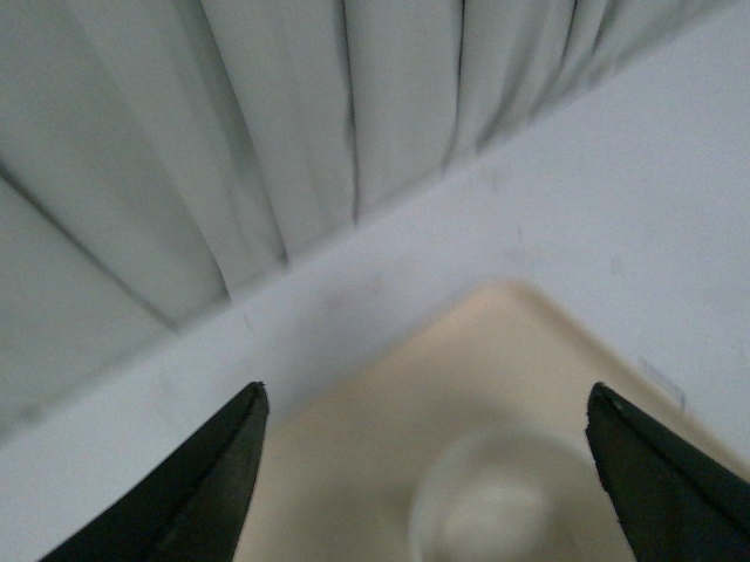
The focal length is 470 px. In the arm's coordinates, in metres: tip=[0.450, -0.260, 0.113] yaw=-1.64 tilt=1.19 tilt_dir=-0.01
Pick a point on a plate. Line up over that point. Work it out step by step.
Plate: at (386, 410)
Where the gripper would land: (436, 541)
Offset right in the picture ~ -0.028 m
Offset up in the picture ~ 0.079 m
Picture right, in the arm's axes = (cos(yaw), sin(yaw)) = (cos(-1.64), sin(-1.64)) = (-0.069, -0.998)
Picture up, in the arm's axes = (-sin(yaw), cos(yaw)) = (0.998, -0.069)
Move = offset right * picture right + offset up * picture up = -0.028 * (-0.069, -0.998) + 0.079 * (0.998, -0.069) = (0.081, 0.022) m
Goal = tip + move = (0.450, -0.260) + (0.081, 0.022) = (0.531, -0.238) m
Distance to move = sqrt(0.081**2 + 0.022**2) = 0.084 m
Lined up already (within 0.02 m)? 0.084 >= 0.02, so no
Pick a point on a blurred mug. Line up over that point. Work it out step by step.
Blurred mug: at (504, 504)
Where the gripper would land: (436, 541)
Offset right in the picture ~ 0.038 m
Offset up in the picture ~ 0.019 m
Picture right, in the arm's axes = (cos(yaw), sin(yaw)) = (cos(-1.64), sin(-1.64)) = (-0.069, -0.998)
Picture up, in the arm's axes = (-sin(yaw), cos(yaw)) = (0.998, -0.069)
Move = offset right * picture right + offset up * picture up = 0.038 * (-0.069, -0.998) + 0.019 * (0.998, -0.069) = (0.016, -0.039) m
Goal = tip + move = (0.450, -0.260) + (0.016, -0.039) = (0.466, -0.299) m
Distance to move = sqrt(0.016**2 + (-0.039)**2) = 0.042 m
Lined up already (within 0.02 m)? 0.042 >= 0.02, so no
